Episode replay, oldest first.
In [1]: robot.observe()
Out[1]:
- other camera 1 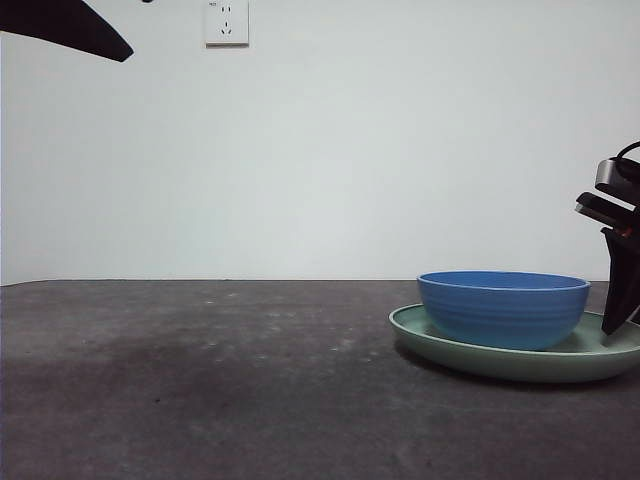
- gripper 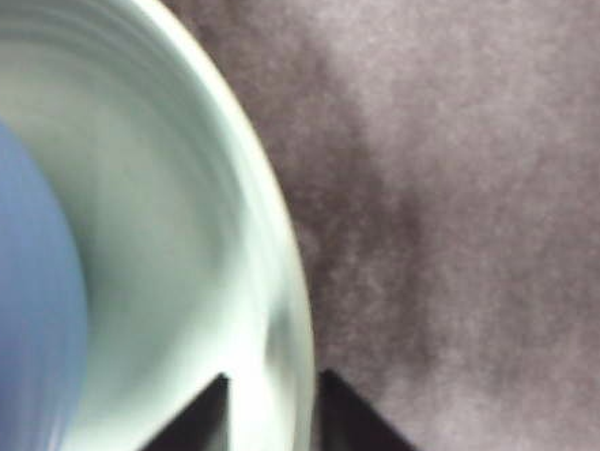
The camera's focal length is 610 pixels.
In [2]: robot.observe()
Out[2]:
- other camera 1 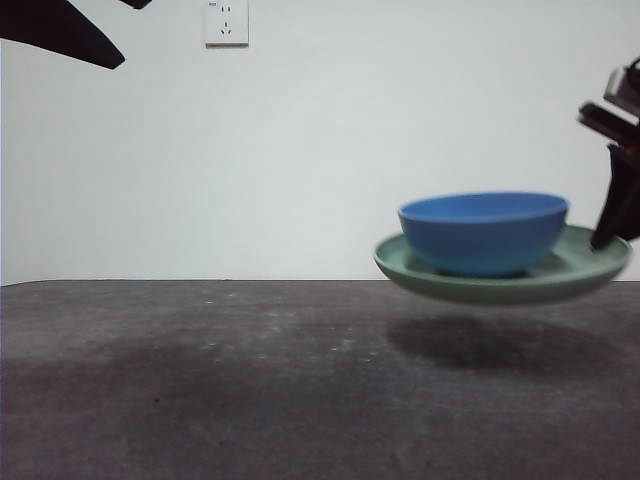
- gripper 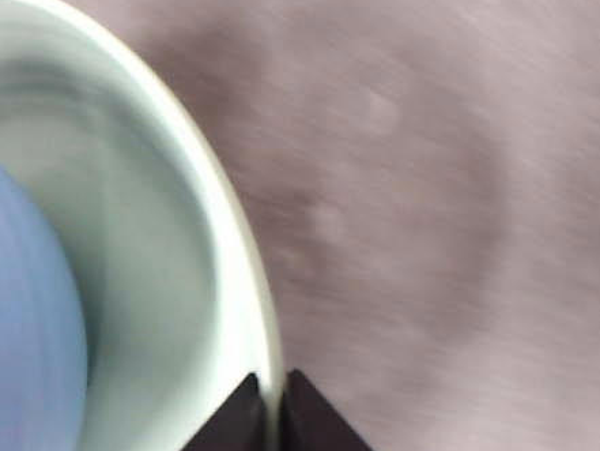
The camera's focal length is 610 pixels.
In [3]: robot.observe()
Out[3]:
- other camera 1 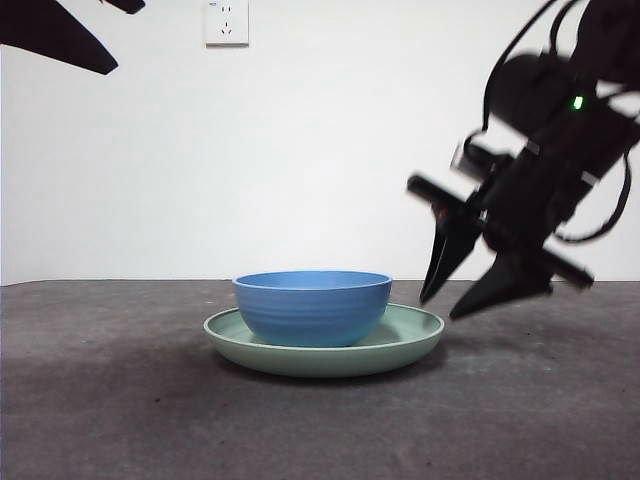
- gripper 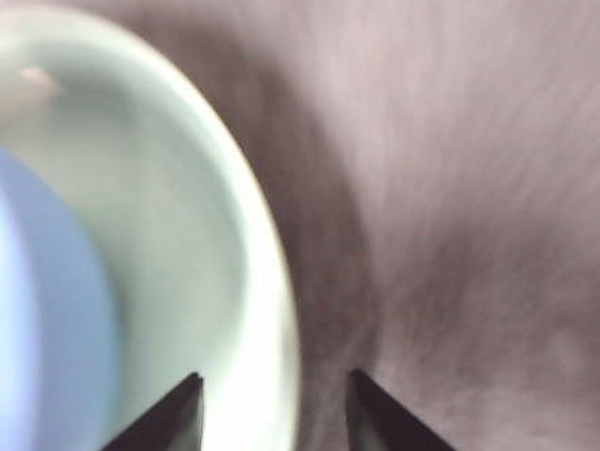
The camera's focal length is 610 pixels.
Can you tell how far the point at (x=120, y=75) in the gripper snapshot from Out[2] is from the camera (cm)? about 13.9 centimetres
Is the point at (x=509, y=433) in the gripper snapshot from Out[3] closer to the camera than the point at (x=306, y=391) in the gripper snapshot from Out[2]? no
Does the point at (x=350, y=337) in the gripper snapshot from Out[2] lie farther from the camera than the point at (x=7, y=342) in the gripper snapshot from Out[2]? yes
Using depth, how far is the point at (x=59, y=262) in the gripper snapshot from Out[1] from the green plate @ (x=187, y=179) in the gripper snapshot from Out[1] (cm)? about 3.4 centimetres
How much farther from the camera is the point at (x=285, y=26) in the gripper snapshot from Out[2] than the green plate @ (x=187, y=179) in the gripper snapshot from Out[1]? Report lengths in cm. 5.8 centimetres
